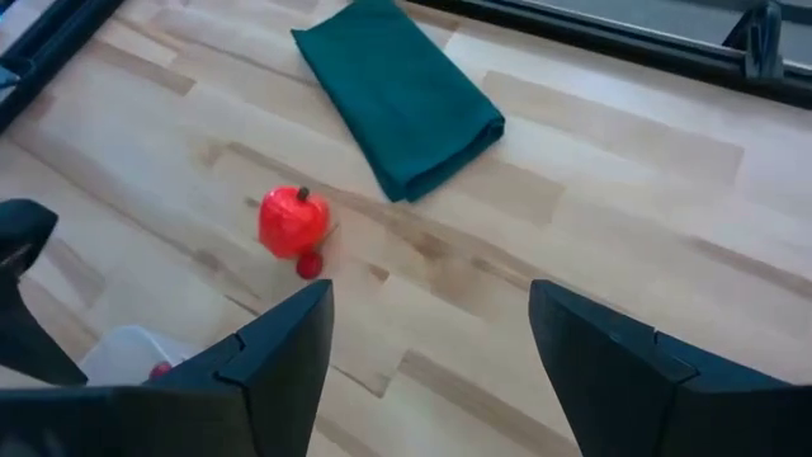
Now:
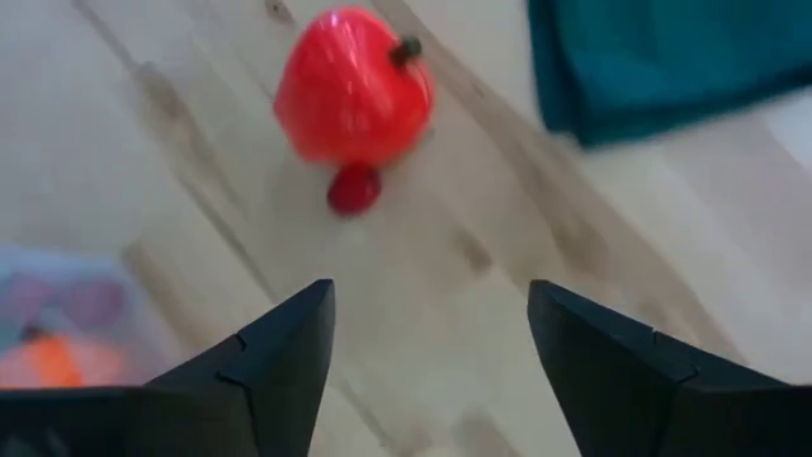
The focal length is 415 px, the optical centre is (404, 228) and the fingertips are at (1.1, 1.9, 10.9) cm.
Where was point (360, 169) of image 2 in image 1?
[309, 254]
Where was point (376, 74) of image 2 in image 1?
[296, 208]
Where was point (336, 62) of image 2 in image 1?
[277, 209]
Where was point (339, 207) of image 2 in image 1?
[305, 277]
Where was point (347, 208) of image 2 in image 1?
[308, 274]
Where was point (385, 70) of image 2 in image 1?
[299, 205]
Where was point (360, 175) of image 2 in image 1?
[309, 256]
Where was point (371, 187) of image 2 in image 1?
[317, 261]
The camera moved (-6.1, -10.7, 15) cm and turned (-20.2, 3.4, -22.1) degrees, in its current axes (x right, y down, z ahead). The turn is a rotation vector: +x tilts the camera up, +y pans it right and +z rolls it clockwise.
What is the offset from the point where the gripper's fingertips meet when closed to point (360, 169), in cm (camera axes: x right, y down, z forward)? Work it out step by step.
Same point in image 1: (309, 254)
Lens distortion: small
With the camera's turn undone = (309, 254) rotated by (20.2, -3.4, 22.1) degrees = (303, 60)
Shift in y = 60 - 169 = -109 px
Pixels from centre = 60 - 228 = -168 px
Depth = (focal length * move down - pixels from centre * move ahead) / shift = (415 * (-10.7) - (-168) * 15) / (-109) = (-4440.5 - (-2520)) / (-109) = -1920.5 / (-109) = 17.6 cm
Right of the camera = (x - centre x) * depth / focal length = (360 - 404) * 17.6 / 415 = -1.9 cm
Down from the camera = (y - centre y) * depth / focal length = (169 - 228) * 17.6 / 415 = -2.5 cm
From the fingertips = (right, down, depth) - fingertips = (-1.9, -2.5, 17.6) - (1.1, 1.9, 10.9) = (-3.0, -4.4, 6.7) cm
Would the fingertips close on that exact spot? no
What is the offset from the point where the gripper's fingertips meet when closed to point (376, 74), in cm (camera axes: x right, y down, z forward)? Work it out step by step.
Same point in image 1: (296, 208)
Lens distortion: small
With the camera's turn undone = (296, 208) rotated by (20.2, -3.4, 22.1) degrees = (305, 3)
Shift in x = 305 - 376 = -71 px
Pixels from centre = 305 - 404 = -99 px
Depth = (focal length * move right - pixels from centre * move ahead) / shift = (415 * (-6.1) - (-99) * 15) / (-71) = (-2531.5 - (-1485)) / (-71) = -1046.5 / (-71) = 14.7 cm
Right of the camera = (x - centre x) * depth / focal length = (376 - 404) * 14.7 / 415 = -1.0 cm
Down from the camera = (y - centre y) * depth / focal length = (74 - 228) * 14.7 / 415 = -5.5 cm
From the fingertips = (right, down, depth) - fingertips = (-1.0, -5.5, 14.7) - (1.1, 1.9, 10.9) = (-2.1, -7.4, 3.8) cm
Would the fingertips close on that exact spot? no
